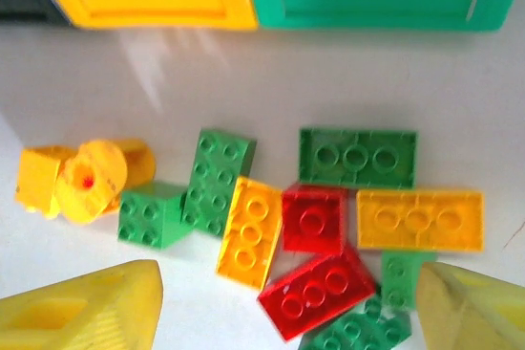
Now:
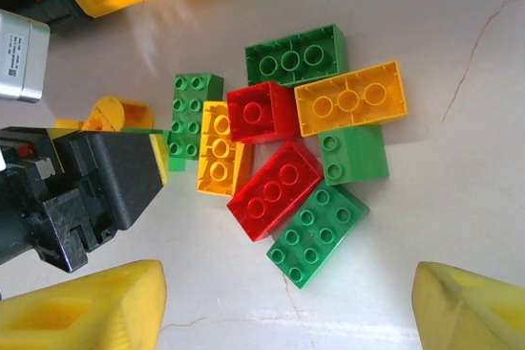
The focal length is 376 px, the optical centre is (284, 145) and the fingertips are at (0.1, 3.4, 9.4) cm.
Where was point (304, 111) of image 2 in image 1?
[363, 219]
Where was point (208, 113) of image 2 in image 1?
[241, 191]
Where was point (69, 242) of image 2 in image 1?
out of view
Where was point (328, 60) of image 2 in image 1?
[403, 170]
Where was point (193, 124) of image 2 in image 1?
[219, 198]
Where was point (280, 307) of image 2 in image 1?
out of view
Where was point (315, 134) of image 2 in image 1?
[375, 248]
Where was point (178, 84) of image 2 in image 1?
[204, 145]
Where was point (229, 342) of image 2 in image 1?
out of view
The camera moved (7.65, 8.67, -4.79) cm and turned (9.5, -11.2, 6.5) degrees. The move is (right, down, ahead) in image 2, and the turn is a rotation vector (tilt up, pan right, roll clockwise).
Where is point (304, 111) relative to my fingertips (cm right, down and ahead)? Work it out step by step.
Match in image 1: (363, 219)
Lens distortion: small
With the camera's turn undone = (363, 219) rotated by (-9.5, 11.2, -6.5) degrees = (463, 279)
Shift in y = 279 - 111 = 168 px
Pixels from centre = 279 - 145 = 134 px
Depth = (focal length × move down - pixels from centre × move ahead) / shift = (376 × 8.67 - 134 × (-4.79)) / 168 = (3259.92 - (-641.86)) / 168 = 3901.78 / 168 = 23.2 cm
Right of the camera = (x - centre x) × depth / focal length = (304 - 284) × 23.2 / 376 = 1.2 cm
Down from the camera = (y - centre y) × depth / focal length = (111 - 145) × 23.2 / 376 = -2.1 cm
Offset = (right, down, depth) - fingertips = (1.2, -2.1, 23.2) - (0.1, 3.4, 9.4) = (1.1, -5.5, 13.8) cm
Between the fingers? no
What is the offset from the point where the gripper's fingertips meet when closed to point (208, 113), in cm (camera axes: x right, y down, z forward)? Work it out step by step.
Match in image 1: (241, 191)
Lens distortion: small
With the camera's turn undone = (241, 191) rotated by (-9.5, 11.2, -6.5) degrees = (324, 257)
Shift in y = 257 - 113 = 144 px
Pixels from centre = 257 - 145 = 112 px
Depth = (focal length × move down - pixels from centre × move ahead) / shift = (376 × 8.67 - 112 × (-4.79)) / 144 = (3259.92 - (-536.48)) / 144 = 3796.4 / 144 = 26.4 cm
Right of the camera = (x - centre x) × depth / focal length = (208 - 284) × 26.4 / 376 = -5.3 cm
Down from the camera = (y - centre y) × depth / focal length = (113 - 145) × 26.4 / 376 = -2.2 cm
Offset = (right, down, depth) - fingertips = (-5.3, -2.2, 26.4) - (0.1, 3.4, 9.4) = (-5.4, -5.6, 17.0) cm
Between the fingers? no
